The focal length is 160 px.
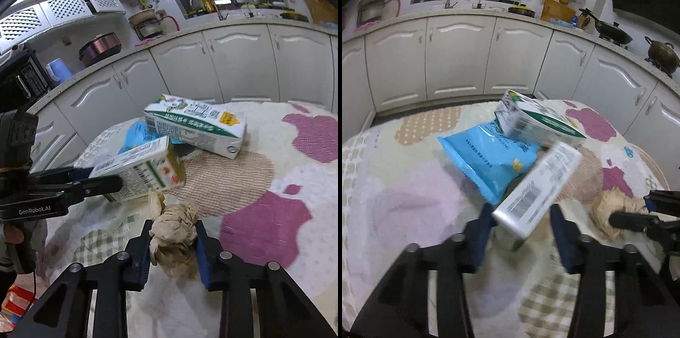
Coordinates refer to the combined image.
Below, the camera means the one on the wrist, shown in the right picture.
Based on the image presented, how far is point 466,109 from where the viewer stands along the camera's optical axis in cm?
25.0

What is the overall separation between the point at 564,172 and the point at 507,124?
6.9cm

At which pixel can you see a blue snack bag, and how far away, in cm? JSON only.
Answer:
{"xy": [489, 158], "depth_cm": 13.8}

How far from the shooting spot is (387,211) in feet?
0.412

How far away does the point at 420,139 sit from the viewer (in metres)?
0.191

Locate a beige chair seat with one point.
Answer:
[651,166]

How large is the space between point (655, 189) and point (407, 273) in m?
0.375

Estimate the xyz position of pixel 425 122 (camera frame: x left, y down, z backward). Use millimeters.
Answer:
(131, -70, -212)

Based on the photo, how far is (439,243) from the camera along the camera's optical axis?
0.123m

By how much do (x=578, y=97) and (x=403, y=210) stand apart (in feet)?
3.513

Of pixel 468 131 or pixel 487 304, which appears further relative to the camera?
pixel 468 131

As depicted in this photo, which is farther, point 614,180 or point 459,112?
point 459,112

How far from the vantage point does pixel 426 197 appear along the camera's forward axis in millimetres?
147

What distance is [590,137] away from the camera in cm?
27.1

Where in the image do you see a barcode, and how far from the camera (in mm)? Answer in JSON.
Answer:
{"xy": [524, 202], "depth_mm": 103}

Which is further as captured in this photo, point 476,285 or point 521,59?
point 521,59

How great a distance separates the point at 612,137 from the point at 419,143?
359 mm

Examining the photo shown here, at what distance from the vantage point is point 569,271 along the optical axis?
0.206 ft

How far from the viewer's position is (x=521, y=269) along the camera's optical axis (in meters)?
0.121

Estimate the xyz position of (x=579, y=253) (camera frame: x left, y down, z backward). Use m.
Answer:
(-0.034, 0.043, -0.068)
